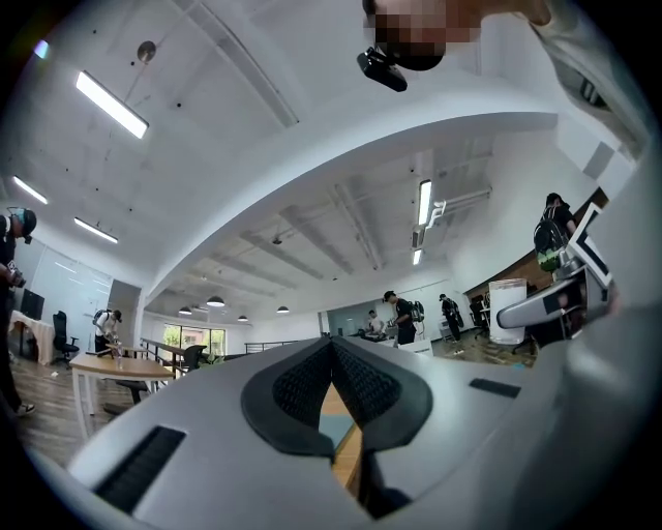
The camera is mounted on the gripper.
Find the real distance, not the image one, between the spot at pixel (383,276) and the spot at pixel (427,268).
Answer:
1.88 m
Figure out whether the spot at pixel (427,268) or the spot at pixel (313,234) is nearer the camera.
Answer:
the spot at pixel (313,234)
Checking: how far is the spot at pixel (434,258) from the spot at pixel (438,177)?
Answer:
4.78 m
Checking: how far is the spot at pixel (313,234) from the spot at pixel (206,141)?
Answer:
3.04 m
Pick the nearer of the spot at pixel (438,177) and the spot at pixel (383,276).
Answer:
the spot at pixel (438,177)
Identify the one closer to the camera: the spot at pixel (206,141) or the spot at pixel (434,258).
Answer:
the spot at pixel (206,141)
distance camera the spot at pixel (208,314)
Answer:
5.48 m
